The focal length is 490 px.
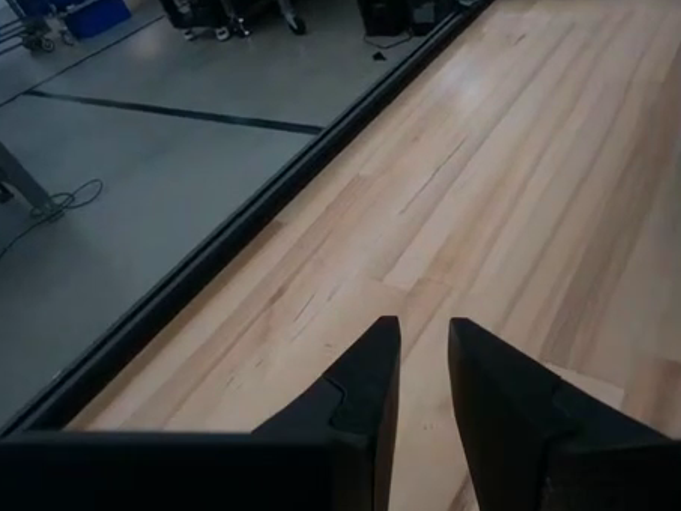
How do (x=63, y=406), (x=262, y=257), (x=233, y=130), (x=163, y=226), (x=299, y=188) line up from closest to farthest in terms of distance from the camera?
(x=63, y=406) < (x=262, y=257) < (x=299, y=188) < (x=163, y=226) < (x=233, y=130)

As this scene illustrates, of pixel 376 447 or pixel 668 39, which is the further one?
pixel 668 39

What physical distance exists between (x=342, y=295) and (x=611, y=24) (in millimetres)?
443

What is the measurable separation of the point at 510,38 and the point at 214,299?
0.45m

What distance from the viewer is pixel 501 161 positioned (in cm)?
39.3

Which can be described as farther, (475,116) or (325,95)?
(325,95)

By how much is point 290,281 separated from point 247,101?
2716mm

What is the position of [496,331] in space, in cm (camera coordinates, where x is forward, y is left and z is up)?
(27.8, -9.2, -4.4)

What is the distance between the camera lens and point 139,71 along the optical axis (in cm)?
384.9

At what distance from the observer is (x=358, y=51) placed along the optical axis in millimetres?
2981

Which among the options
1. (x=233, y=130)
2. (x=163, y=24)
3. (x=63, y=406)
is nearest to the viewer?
(x=63, y=406)

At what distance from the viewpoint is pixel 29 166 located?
3.04m

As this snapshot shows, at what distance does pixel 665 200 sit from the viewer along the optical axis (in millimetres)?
308

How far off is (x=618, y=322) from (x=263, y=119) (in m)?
2.54

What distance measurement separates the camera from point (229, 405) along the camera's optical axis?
0.30 metres

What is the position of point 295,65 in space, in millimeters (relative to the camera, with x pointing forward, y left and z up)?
(3089, 275, 1190)

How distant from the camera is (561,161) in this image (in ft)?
1.21

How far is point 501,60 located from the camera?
52.1cm

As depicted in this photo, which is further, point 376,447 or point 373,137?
point 373,137

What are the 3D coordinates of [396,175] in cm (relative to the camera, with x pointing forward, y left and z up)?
(42.2, -4.9, 7.0)

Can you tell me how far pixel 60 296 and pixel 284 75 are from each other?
1.79m

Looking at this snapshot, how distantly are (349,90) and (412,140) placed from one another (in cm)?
226.7

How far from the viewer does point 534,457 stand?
0.06 m
